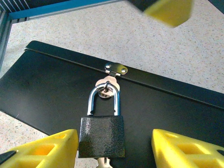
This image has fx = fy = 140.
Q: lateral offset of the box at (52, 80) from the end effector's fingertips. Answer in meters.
Should be 0.061 meters to the left.
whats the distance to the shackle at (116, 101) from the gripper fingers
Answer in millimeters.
approx 29 millimeters
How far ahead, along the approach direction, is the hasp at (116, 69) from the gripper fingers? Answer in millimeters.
Around 57 millimeters forward.
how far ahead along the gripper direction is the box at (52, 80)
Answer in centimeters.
The box at (52, 80): 5.5 centimeters.
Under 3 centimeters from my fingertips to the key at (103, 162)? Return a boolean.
True
